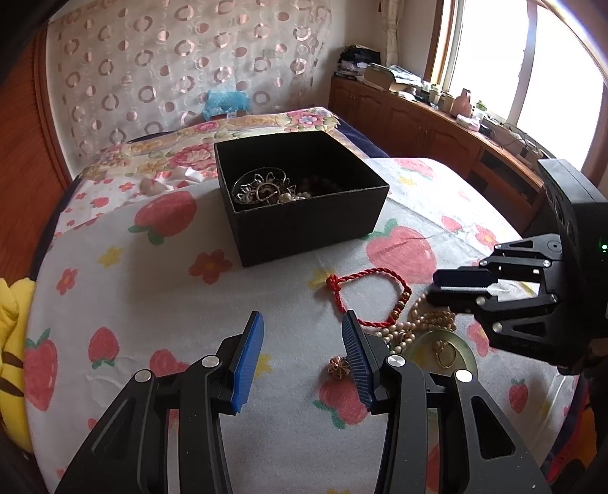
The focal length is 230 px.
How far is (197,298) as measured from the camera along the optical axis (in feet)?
0.530

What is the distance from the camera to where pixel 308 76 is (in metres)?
1.595

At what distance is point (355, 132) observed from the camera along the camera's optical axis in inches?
43.83

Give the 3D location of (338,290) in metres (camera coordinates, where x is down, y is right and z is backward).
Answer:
(0.024, 0.026, -0.174)

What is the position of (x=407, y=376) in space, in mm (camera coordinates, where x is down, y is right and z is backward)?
(38, 34, -64)

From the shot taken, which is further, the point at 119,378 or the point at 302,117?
the point at 302,117

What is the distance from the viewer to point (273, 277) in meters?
0.180

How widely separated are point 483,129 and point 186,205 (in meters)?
1.657

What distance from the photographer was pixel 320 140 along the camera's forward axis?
0.804ft

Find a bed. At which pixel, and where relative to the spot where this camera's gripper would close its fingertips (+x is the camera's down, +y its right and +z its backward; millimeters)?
(228, 129), offset (-700, -389, -902)

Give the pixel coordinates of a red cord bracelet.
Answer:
[366,297]

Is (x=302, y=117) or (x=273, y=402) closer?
(x=273, y=402)

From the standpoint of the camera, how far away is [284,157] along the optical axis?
24.6 cm

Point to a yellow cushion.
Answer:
(11, 326)

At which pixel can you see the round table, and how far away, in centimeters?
[152,303], 15.3 centimeters

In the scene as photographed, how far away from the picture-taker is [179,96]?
131.3cm

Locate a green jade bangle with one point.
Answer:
[467, 351]

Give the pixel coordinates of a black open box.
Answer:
(304, 228)

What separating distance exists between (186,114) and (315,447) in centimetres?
209.9

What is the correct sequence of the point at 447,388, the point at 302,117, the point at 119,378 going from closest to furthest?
the point at 447,388 < the point at 119,378 < the point at 302,117

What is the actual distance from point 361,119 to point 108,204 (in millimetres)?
1821

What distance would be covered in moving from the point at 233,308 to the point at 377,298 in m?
0.110

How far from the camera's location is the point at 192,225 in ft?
0.687
